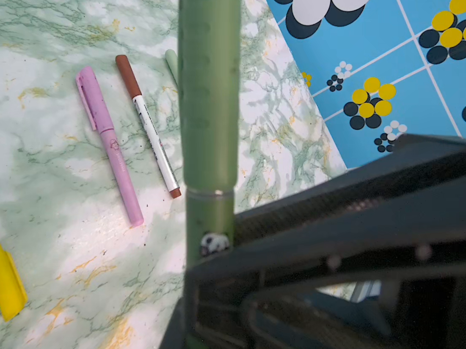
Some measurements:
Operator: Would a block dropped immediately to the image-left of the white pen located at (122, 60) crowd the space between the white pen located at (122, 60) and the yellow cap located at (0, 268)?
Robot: yes
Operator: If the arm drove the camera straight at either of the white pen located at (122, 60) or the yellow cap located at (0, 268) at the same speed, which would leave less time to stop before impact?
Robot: the yellow cap
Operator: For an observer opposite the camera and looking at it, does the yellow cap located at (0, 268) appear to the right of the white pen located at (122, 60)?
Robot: yes
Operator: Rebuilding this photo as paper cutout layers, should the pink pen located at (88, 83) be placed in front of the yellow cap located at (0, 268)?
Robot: no
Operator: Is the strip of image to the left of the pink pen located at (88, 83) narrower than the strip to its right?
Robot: yes
